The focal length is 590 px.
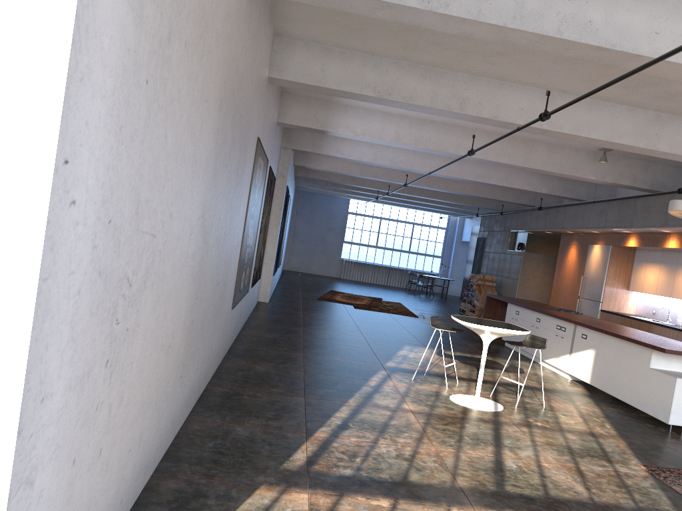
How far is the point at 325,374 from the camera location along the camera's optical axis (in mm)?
7097

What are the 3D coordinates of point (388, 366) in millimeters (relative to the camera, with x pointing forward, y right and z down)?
(8194, 314, 1361)

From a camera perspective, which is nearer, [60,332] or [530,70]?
[60,332]

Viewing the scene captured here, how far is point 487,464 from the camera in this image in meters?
4.81

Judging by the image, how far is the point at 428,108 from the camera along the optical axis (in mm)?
7570

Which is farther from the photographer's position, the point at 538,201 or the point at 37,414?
the point at 538,201

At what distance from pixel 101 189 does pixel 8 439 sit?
2.68ft

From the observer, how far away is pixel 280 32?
7.06 m

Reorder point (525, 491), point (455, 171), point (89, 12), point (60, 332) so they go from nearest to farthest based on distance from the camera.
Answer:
point (89, 12) → point (60, 332) → point (525, 491) → point (455, 171)

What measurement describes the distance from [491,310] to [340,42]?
26.3ft

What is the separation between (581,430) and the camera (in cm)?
635

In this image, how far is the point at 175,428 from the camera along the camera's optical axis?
4.28m

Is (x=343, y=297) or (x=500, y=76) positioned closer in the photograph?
(x=500, y=76)

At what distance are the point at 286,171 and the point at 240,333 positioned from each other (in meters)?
5.27

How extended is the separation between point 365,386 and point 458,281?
66.7 feet

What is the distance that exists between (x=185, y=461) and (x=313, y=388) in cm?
251

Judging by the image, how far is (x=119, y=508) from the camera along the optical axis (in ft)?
9.59

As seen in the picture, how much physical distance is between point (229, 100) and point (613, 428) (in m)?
5.41

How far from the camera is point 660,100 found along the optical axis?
7.33 metres

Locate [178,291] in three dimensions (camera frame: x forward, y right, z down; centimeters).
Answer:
(359, -114, 14)

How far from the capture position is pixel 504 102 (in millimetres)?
7586

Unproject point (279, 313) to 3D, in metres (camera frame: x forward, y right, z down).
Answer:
(11.73, -1.72, 0.90)

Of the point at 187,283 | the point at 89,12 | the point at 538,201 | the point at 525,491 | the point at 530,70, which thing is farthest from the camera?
the point at 538,201
